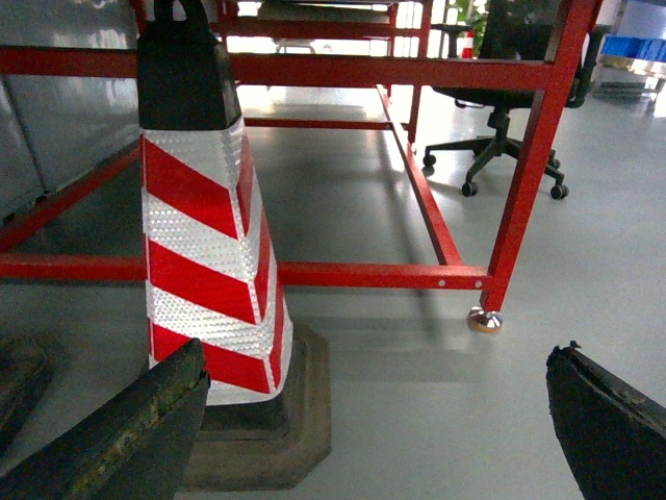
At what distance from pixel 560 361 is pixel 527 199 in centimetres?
78.1

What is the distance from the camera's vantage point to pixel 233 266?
556 millimetres

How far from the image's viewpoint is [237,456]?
65.9 cm

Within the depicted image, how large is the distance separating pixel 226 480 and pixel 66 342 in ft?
1.70

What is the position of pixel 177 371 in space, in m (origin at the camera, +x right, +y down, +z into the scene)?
(-0.034, 0.024, 0.086)

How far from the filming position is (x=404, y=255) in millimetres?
1246

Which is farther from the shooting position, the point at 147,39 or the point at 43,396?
the point at 43,396

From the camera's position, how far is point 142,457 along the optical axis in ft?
0.24

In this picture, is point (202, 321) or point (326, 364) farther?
point (326, 364)

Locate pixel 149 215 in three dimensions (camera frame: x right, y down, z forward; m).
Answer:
(-0.241, -0.055, 0.524)

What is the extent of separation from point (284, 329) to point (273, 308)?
0.301ft

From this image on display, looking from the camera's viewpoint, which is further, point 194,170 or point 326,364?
point 326,364

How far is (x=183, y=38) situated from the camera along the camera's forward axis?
459 millimetres

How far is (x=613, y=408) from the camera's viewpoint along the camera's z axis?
78 mm

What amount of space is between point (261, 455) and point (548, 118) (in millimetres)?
743

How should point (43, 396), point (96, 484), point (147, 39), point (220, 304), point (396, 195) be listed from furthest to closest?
point (396, 195) > point (43, 396) > point (220, 304) > point (147, 39) > point (96, 484)

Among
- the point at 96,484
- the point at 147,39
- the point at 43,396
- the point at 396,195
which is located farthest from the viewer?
the point at 396,195

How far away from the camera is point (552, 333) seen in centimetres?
95.3

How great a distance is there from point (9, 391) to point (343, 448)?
1.917ft

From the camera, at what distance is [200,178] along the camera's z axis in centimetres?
50.6

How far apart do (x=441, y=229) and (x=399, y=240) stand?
26.8 centimetres

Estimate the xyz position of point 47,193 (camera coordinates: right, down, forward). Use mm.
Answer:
(-944, -210, 1332)

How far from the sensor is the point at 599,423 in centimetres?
8.2
